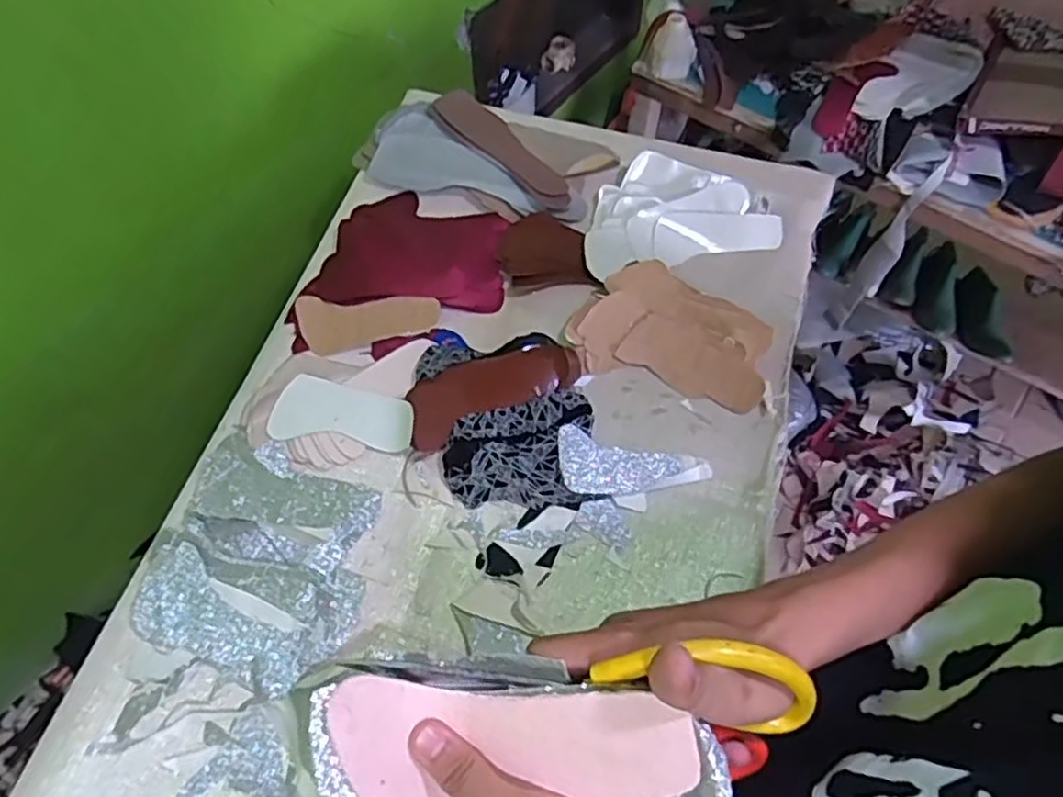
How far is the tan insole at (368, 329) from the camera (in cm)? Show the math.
Opposite edges: (294, 315), (439, 317)
Physical size ≈ 17.3 cm
Size in pixels = √((439 − 294)² + (317 − 315)²) = 145 px
Focal length ≈ 710 px
Distance from the camera = focal length × physical size / size in pixels = 710 × 17.3 / 145 = 84.7 cm
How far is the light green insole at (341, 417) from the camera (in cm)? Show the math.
Opposite edges: (273, 405), (413, 421)
Physical size ≈ 15.3 cm
Size in pixels = √((413 − 273)² + (421 − 405)²) = 141 px
Distance from the camera = focal length × physical size / size in pixels = 710 × 15.3 / 141 = 77.0 cm
